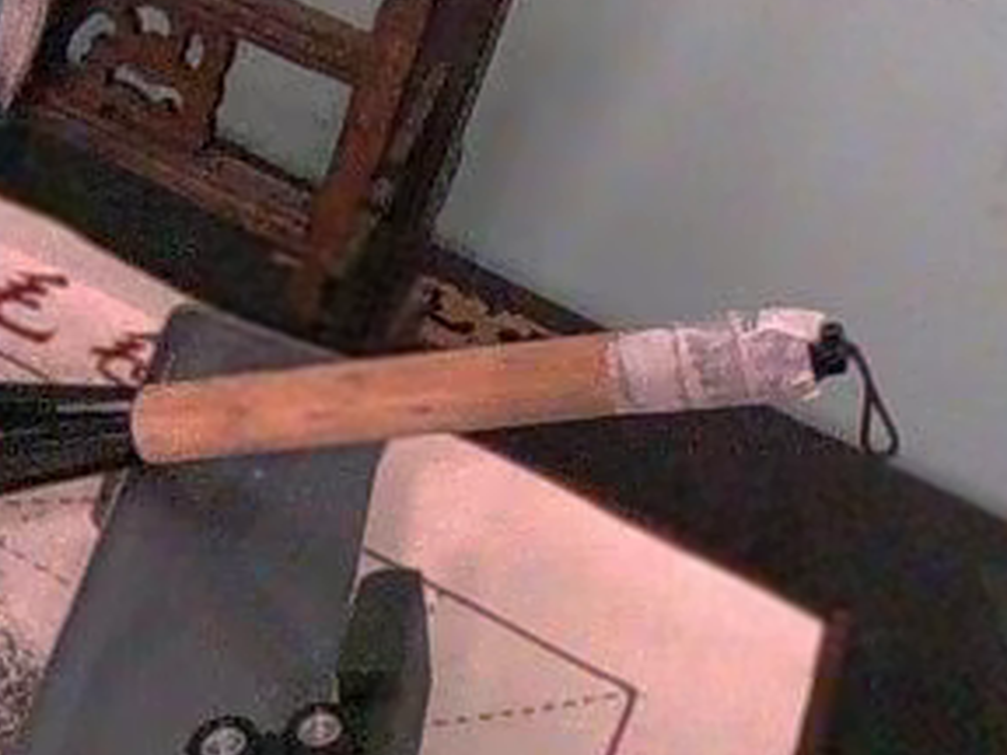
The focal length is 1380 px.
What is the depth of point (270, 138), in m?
0.465
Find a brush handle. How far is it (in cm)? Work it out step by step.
Location: (753, 358)
Endpoints: (136, 421), (814, 352)
Apparent span = sqrt((814 - 136)**2 + (421 - 352)**2) = 682 px
True span ~ 11.2 cm
Distance from the camera = focal length * true span / apparent span = 1380 * 11.2 / 682 = 22.7 cm
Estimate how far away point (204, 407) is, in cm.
22.5
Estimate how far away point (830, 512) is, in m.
0.413
